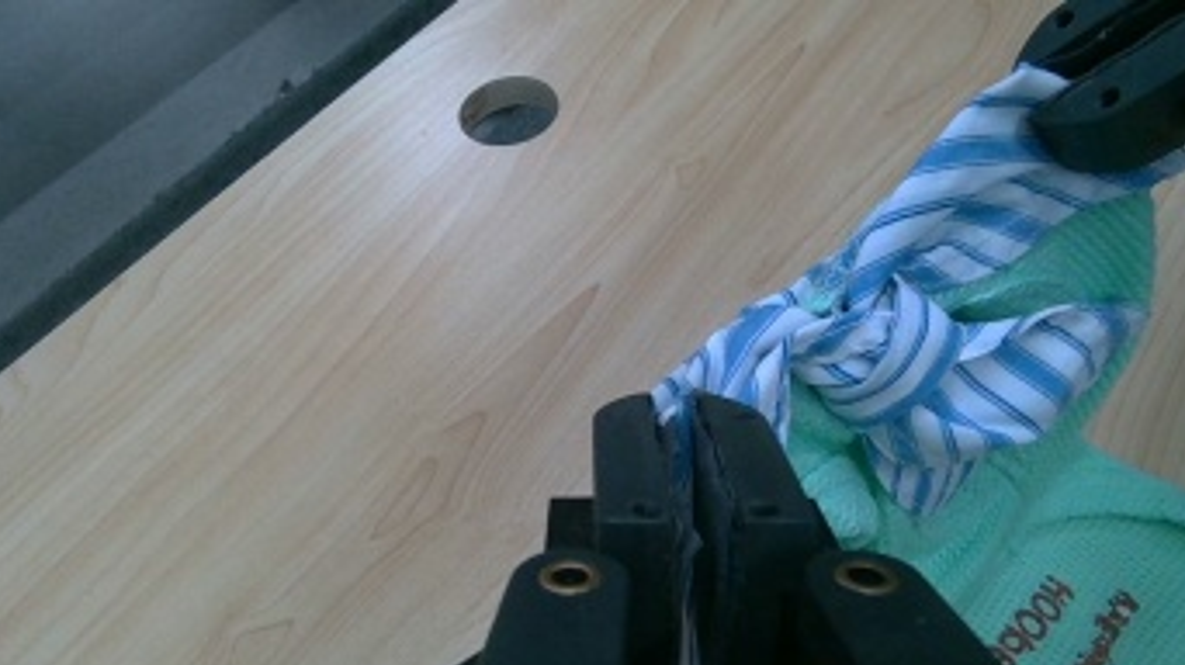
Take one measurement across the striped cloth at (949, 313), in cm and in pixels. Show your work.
Real span ~ 4.4 cm
Opposite edges: (866, 220), (1050, 424)
Span in the image = sqrt((1050 - 866)**2 + (424 - 220)**2) = 275 px
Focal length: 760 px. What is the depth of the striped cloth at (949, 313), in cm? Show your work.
Distance from the camera = focal length * real span / span in the image = 760 * 4.4 / 275 = 12.2 cm
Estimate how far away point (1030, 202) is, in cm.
11.9
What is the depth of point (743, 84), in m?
0.359
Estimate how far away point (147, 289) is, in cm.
33.4
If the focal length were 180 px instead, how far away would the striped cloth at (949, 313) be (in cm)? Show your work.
Distance from the camera = focal length * real span / span in the image = 180 * 4.4 / 275 = 2.9 cm
